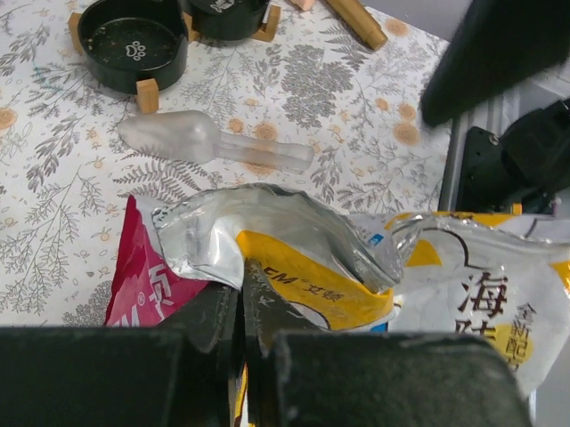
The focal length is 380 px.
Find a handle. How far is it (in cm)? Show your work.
Pixel: (240, 149)
Opposite edges: (221, 143), (311, 161)
Size in the image = √((311 - 221)² + (161 - 143)²) = 92 px
True size ≈ 11.0 cm
Distance from the camera = focal length · true size / size in the image = 380 · 11.0 / 92 = 45.4 cm
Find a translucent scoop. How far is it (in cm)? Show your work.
Pixel: (177, 135)
Opposite edges: (120, 124), (312, 155)
Size in the image = √((312 - 120)² + (155 - 124)²) = 194 px
True size ≈ 23.1 cm
Distance from the camera = focal length · true size / size in the image = 380 · 23.1 / 194 = 45.2 cm
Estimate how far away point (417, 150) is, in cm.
52.6
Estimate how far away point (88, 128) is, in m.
0.448
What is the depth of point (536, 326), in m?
0.194
